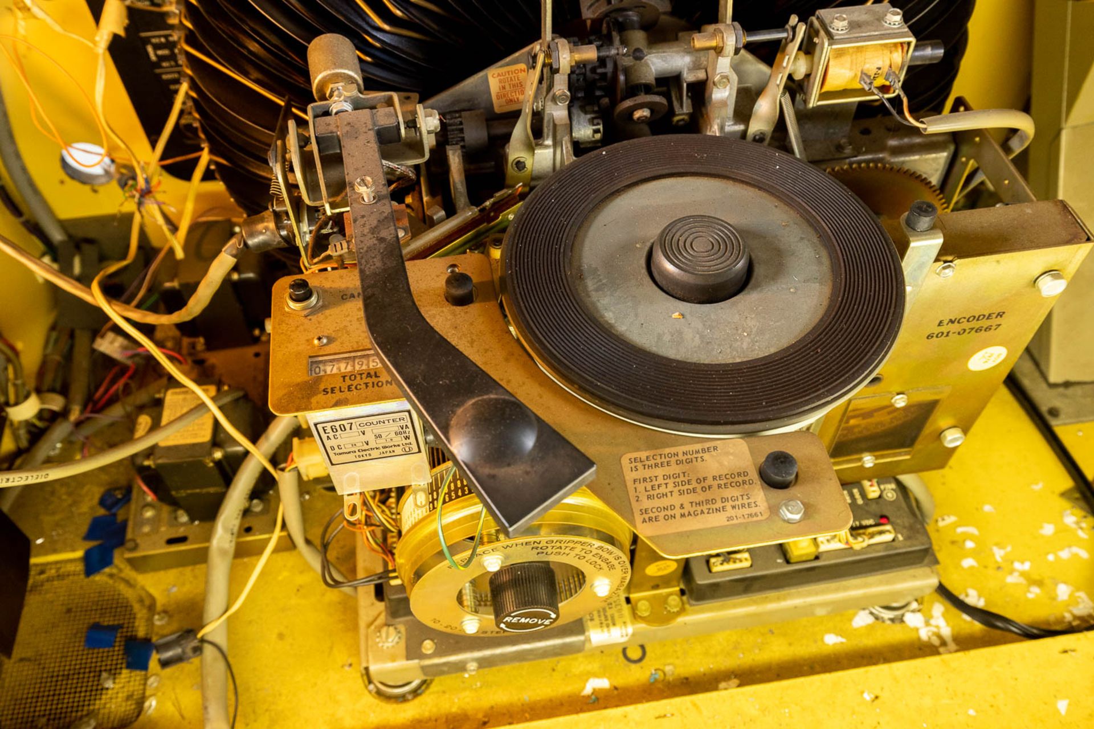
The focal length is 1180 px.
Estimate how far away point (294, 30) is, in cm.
54.3
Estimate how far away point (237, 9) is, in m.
0.545
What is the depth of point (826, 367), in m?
0.434
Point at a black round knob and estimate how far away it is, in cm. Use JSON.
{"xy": [699, 259], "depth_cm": 44.4}
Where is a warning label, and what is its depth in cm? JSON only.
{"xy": [694, 486], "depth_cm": 42.9}
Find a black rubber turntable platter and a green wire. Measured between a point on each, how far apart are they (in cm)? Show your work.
Black rubber turntable platter: pixel (702, 285), depth ≈ 44.3 cm
Green wire: pixel (442, 526), depth ≈ 47.3 cm
Gap in the image plane ≈ 13.8 cm
Depth gap = 47.3 − 44.3 = 3.0 cm
Total distance = √(gap in the image plane² + depth gap²) = √(13.8² + 3.0²) = 14.1 cm
